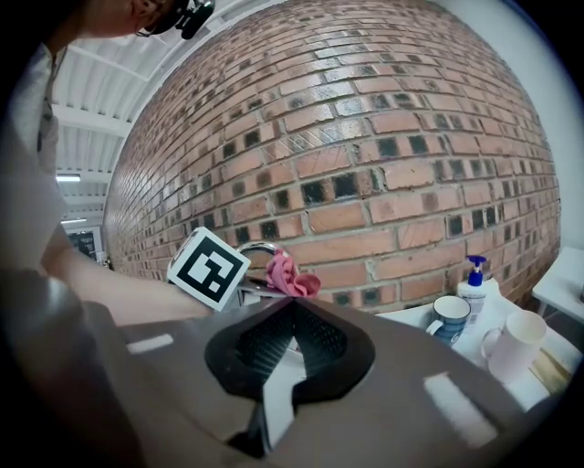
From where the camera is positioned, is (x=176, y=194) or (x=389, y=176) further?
(x=176, y=194)

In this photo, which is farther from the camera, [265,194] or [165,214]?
[165,214]

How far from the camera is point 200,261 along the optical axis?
12.0 centimetres

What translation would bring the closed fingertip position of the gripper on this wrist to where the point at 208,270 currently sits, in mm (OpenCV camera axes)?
(-78, -14, 16)

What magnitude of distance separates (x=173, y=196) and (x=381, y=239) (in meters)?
0.69

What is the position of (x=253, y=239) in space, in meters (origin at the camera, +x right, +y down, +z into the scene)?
(-0.101, 0.020, 0.334)

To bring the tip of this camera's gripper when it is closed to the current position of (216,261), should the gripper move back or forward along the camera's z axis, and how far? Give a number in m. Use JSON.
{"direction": "forward", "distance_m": 0.022}

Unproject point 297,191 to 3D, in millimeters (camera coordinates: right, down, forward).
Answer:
(7, -85, 289)

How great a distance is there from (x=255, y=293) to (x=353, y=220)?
219 millimetres

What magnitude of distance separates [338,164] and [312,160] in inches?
2.20

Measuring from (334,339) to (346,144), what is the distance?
314 millimetres

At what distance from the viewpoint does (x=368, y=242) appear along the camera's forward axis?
0.841ft

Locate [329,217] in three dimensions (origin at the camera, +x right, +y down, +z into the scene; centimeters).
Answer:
(7.3, -2.9, 27.5)

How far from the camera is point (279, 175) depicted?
0.976ft

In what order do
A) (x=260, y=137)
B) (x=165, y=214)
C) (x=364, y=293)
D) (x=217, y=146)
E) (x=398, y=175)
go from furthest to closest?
(x=165, y=214)
(x=217, y=146)
(x=260, y=137)
(x=364, y=293)
(x=398, y=175)

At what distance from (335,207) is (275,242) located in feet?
0.51

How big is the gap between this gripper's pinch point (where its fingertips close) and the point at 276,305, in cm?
1.6

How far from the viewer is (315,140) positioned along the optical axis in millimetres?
266

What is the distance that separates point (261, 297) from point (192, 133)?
0.59 metres

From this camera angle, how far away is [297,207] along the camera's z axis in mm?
293

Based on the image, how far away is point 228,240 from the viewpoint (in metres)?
0.36

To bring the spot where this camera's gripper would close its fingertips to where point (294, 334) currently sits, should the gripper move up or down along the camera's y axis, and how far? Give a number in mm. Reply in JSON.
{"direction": "down", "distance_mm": 33}

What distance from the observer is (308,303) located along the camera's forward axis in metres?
0.10

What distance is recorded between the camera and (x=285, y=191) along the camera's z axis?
29.7 cm

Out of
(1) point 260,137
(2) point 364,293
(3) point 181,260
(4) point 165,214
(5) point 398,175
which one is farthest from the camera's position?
(4) point 165,214

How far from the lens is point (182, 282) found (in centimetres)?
10.6

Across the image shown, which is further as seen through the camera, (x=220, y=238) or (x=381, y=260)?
(x=220, y=238)
